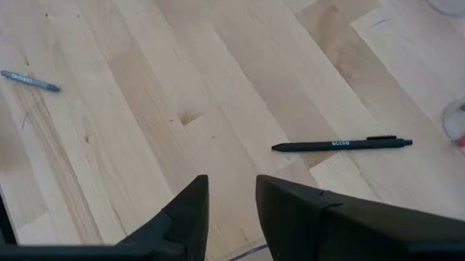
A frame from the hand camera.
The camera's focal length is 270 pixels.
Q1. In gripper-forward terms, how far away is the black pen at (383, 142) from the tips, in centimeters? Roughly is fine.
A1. Looks like 17 cm.

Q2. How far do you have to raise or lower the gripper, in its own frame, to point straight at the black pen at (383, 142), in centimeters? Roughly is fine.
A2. You'd move 4 cm down.

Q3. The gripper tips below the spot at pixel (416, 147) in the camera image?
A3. Yes.

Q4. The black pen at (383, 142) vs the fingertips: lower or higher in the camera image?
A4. In the camera image, the black pen at (383, 142) appears higher than the fingertips.

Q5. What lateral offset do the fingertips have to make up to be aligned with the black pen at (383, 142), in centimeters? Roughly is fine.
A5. 17 cm to the right or so.

